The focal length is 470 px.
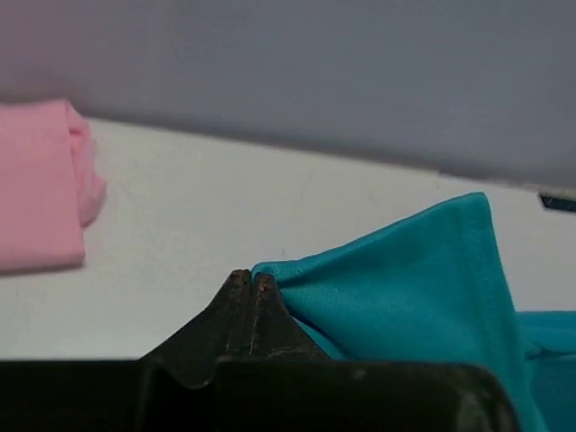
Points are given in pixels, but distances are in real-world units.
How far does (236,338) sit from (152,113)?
558mm

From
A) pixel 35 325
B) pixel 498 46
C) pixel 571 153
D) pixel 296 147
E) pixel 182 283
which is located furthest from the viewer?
pixel 571 153

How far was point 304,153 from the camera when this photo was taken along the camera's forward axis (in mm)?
659

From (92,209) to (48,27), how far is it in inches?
7.77

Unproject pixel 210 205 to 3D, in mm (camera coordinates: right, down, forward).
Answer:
(-93, -12, 556)

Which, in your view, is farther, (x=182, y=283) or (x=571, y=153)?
(x=571, y=153)

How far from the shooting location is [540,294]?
66.7 cm

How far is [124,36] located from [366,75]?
0.29m

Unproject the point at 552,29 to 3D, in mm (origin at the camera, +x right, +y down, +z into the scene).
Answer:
(313, -221, 567)

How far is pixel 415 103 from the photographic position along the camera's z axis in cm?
64.2

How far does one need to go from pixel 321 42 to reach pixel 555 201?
0.52m

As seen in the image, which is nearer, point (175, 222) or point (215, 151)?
point (175, 222)

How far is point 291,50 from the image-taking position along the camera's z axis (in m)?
0.55

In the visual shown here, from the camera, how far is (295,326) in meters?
0.10

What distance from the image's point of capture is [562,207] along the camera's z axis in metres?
0.80

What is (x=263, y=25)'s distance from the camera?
1.690 feet

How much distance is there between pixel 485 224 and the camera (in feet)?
0.68

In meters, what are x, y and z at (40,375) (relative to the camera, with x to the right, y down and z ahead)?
(-0.018, 0.012, 0.033)

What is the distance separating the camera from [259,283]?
0.13 metres

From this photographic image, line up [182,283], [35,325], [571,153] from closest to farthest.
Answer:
[35,325] → [182,283] → [571,153]

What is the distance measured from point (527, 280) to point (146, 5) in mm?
610

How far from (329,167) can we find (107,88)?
1.009ft
